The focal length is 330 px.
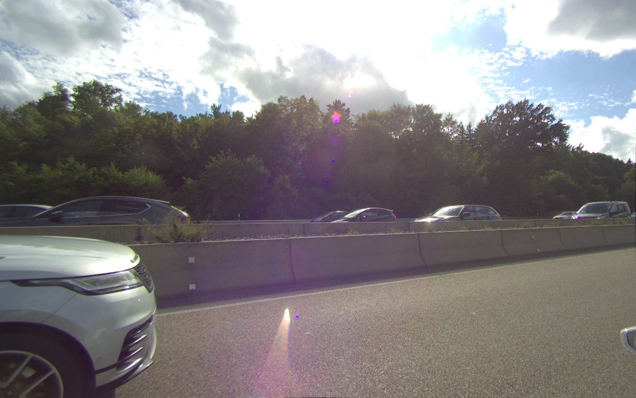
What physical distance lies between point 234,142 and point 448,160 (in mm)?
38202

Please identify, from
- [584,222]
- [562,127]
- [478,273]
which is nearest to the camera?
[478,273]

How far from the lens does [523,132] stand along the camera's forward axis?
61996 mm

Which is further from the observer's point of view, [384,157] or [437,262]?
[384,157]

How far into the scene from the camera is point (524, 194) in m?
77.3

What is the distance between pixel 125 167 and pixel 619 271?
4114cm

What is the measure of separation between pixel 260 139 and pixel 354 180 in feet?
52.4

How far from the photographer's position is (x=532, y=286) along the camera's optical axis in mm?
6050

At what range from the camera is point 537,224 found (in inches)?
460

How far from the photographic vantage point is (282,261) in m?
6.23

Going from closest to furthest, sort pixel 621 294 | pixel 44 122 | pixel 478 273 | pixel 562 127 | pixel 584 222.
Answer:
pixel 621 294
pixel 478 273
pixel 584 222
pixel 44 122
pixel 562 127

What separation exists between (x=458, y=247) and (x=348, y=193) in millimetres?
34796

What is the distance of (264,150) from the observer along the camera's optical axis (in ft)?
156

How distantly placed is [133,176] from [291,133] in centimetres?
2381

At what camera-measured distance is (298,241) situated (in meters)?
6.46

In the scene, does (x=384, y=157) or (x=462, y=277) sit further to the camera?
(x=384, y=157)

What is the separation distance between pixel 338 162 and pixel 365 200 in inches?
334

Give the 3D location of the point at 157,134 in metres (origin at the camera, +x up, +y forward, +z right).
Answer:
(7.57, 38.31, -19.11)

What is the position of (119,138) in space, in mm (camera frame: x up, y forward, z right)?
(6628, 35907, -22116)

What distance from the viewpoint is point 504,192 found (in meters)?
66.4

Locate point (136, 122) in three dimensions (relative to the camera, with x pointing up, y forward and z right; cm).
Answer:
(983, 4247, -2396)

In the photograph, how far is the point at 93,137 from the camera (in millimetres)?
34877

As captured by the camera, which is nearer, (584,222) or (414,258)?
(414,258)
